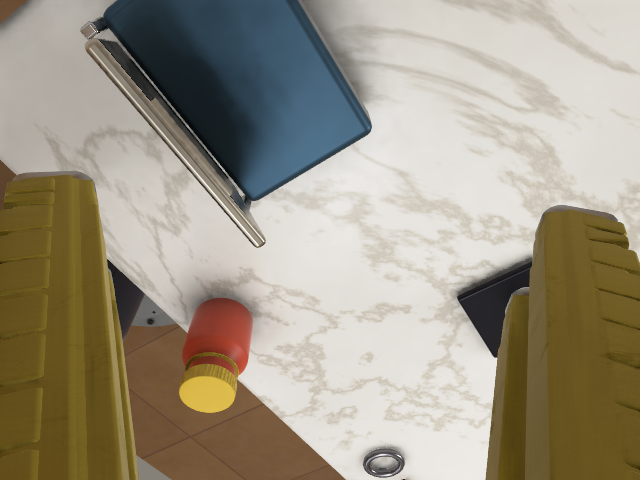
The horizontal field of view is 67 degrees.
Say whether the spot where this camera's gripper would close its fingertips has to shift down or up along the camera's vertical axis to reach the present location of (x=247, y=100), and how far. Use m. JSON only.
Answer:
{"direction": "up", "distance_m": 0.098}

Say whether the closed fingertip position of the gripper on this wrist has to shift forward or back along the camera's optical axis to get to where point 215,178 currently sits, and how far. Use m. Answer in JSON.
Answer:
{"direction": "forward", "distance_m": 0.106}

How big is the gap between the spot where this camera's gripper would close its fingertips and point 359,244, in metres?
0.312

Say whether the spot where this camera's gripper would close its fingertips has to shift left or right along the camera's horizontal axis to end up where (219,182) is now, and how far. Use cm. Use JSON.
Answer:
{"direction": "left", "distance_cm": 5.2}

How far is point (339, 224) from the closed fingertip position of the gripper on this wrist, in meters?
0.298

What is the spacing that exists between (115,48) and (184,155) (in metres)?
0.081

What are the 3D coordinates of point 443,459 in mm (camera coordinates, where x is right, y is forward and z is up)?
(164, 644, -291)

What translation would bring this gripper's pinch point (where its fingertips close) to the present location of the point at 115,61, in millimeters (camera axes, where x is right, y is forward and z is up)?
(-92, 73, 84)

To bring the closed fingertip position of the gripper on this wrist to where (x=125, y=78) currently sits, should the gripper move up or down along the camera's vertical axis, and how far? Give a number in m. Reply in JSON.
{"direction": "up", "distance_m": 0.077}

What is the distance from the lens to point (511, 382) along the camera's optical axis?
0.121m

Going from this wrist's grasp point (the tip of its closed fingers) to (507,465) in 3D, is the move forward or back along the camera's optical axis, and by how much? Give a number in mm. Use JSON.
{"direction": "back", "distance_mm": 45}

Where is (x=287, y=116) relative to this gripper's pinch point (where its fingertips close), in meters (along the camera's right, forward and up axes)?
(-0.022, 0.188, 0.088)

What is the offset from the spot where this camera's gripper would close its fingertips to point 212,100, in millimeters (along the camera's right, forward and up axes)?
(-72, 181, 97)

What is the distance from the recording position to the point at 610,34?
35.9 centimetres

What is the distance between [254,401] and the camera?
1738mm

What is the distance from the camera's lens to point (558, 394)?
80 mm

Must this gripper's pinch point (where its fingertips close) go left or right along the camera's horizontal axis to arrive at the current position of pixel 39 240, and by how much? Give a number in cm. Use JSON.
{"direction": "left", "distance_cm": 5.8}

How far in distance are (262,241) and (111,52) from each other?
0.118 meters

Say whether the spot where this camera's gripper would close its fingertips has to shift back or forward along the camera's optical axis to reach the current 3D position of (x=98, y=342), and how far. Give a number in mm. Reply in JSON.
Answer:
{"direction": "back", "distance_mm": 66}
